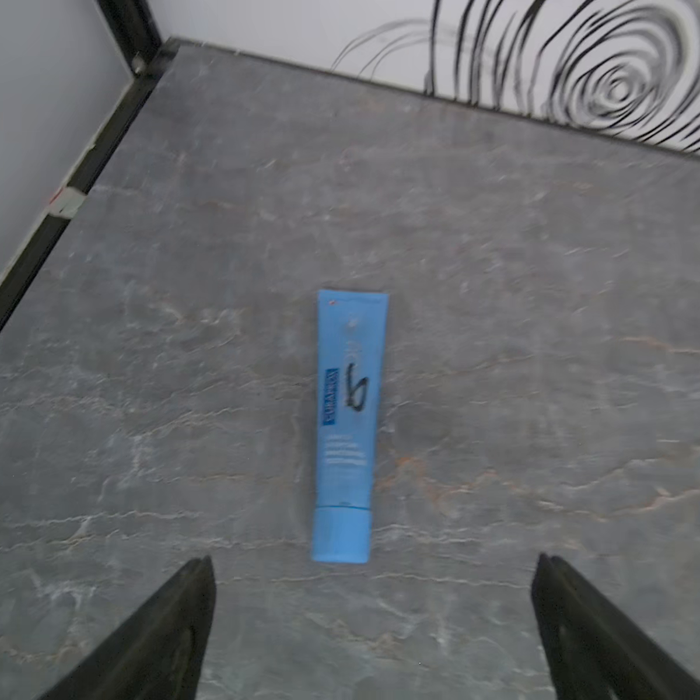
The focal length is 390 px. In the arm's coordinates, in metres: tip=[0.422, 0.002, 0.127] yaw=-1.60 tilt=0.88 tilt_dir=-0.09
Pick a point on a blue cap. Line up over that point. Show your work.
Blue cap: at (343, 526)
Going straight down, the gripper lands at: (357, 556)
Offset right in the image ~ -0.007 m
Offset up in the image ~ 0.013 m
Image right, in the arm's axes = (cos(yaw), sin(yaw)) = (cos(-1.60), sin(-1.60)) = (-0.029, -1.000)
Image up, in the arm's axes = (-sin(yaw), cos(yaw)) = (1.000, -0.029)
Move = offset right * image right + offset up * image up = -0.007 * (-0.029, -1.000) + 0.013 * (1.000, -0.029) = (0.013, 0.007) m
New position = tip + move = (0.422, 0.002) + (0.013, 0.007) = (0.435, 0.009) m
Distance to move = sqrt(0.013**2 + 0.007**2) = 0.015 m
Lined up already (within 0.02 m)? 0.015 < 0.02, so yes
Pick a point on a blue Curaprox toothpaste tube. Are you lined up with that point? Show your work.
Blue Curaprox toothpaste tube: at (350, 312)
Going straight down, the gripper lands at: (357, 556)
Offset right in the image ~ -0.006 m
Offset up in the image ~ 0.130 m
Image right, in the arm's axes = (cos(yaw), sin(yaw)) = (cos(-1.60), sin(-1.60)) = (-0.029, -1.000)
Image up, in the arm's axes = (-sin(yaw), cos(yaw)) = (1.000, -0.029)
Move = offset right * image right + offset up * image up = -0.006 * (-0.029, -1.000) + 0.130 * (1.000, -0.029) = (0.130, 0.002) m
New position = tip + move = (0.422, 0.002) + (0.130, 0.002) = (0.552, 0.004) m
Distance to move = sqrt(0.130**2 + 0.002**2) = 0.130 m
Lined up (within 0.02 m)? 0.130 >= 0.02, so no
